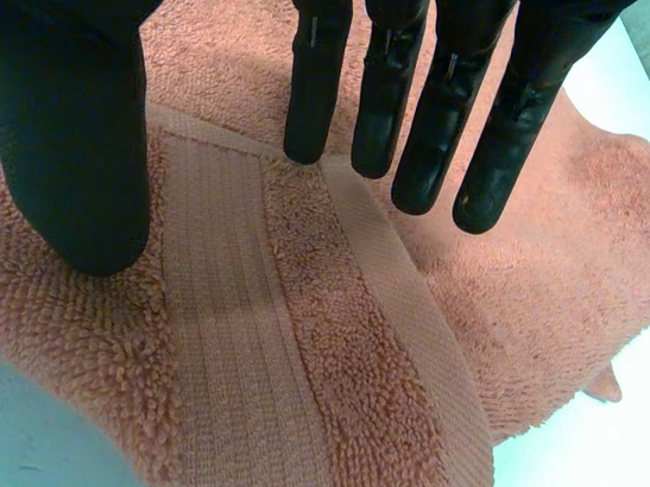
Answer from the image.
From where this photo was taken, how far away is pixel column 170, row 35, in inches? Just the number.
6.9
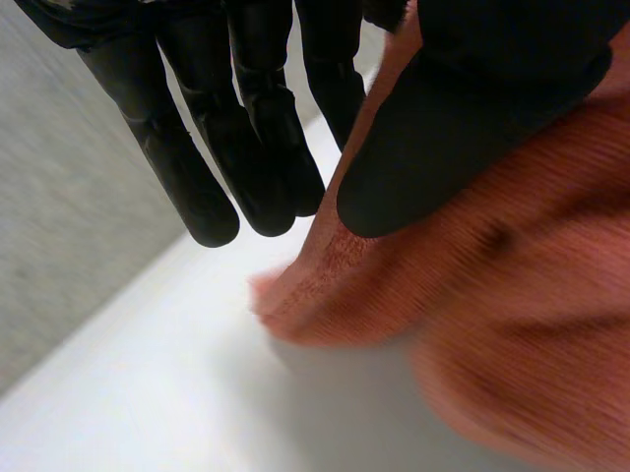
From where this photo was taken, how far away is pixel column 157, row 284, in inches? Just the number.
18.2
